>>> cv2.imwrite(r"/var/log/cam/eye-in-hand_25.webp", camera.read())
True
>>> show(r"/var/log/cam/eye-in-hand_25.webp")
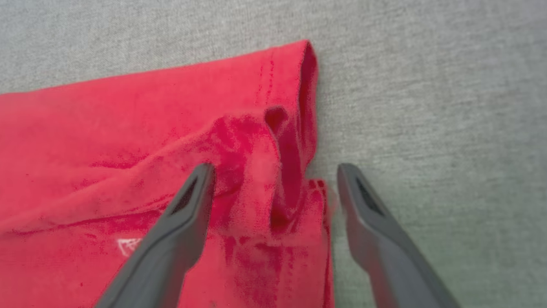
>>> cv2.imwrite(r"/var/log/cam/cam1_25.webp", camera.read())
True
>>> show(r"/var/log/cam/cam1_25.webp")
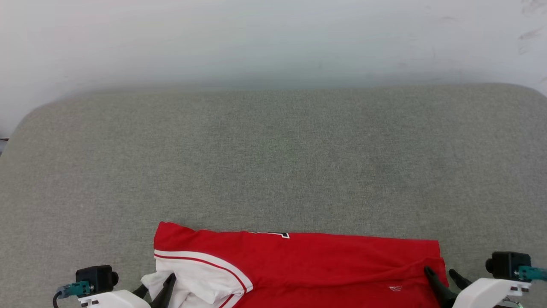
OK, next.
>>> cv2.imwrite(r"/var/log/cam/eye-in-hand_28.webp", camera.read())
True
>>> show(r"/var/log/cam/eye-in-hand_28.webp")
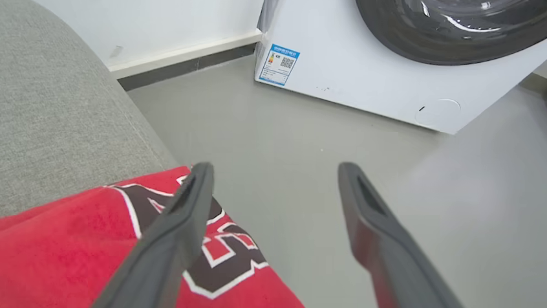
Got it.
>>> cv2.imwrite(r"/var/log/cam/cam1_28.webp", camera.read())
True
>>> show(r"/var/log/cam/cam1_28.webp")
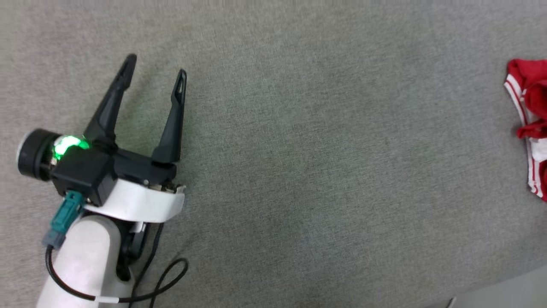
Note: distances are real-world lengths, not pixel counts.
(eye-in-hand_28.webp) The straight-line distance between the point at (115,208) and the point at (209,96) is 51.5 cm.
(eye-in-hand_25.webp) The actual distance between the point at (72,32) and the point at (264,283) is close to 17.6 cm.
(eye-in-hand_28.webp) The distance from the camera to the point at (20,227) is 15.0 cm.
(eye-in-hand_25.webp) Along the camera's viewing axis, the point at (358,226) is 8.2 cm out.
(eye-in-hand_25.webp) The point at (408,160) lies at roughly 11.0 cm from the camera.
